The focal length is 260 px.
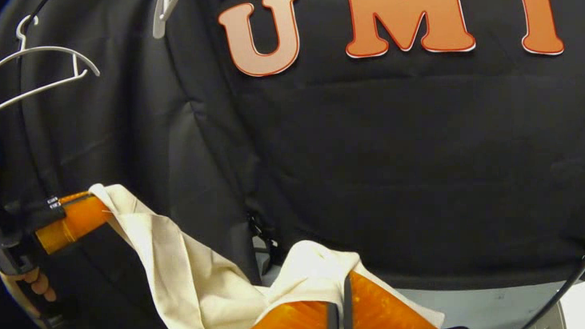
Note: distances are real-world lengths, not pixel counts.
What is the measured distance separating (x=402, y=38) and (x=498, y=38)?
30.1 centimetres

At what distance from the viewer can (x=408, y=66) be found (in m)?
0.635

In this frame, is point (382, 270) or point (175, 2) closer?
point (175, 2)

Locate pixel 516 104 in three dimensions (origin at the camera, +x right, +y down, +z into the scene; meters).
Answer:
(0.663, -0.201, 0.528)

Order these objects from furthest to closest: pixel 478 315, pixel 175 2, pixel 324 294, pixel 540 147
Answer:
pixel 478 315 → pixel 540 147 → pixel 175 2 → pixel 324 294

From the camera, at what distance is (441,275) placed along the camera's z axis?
958 millimetres

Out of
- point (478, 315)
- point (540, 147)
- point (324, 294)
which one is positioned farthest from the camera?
point (478, 315)

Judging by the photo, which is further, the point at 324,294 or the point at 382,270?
the point at 382,270

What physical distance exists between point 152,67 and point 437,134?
3.659 feet

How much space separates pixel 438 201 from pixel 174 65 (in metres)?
1.231

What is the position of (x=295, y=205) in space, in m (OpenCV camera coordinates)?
(0.011, 0.202, 1.107)

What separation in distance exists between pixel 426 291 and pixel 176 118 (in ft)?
4.745

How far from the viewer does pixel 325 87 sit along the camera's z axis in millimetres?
787

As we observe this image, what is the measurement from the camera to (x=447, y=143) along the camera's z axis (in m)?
0.695

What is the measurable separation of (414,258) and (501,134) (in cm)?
70.5

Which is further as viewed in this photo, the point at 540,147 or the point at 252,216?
the point at 252,216

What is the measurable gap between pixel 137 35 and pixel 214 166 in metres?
0.752

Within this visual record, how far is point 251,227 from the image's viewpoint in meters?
1.215

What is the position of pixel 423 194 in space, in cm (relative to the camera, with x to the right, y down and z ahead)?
(46.0, 12.5, 81.5)

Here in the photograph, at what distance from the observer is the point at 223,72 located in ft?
3.200

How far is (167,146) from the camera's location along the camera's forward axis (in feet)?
3.096

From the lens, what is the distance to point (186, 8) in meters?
0.851

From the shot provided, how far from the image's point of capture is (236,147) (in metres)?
1.140
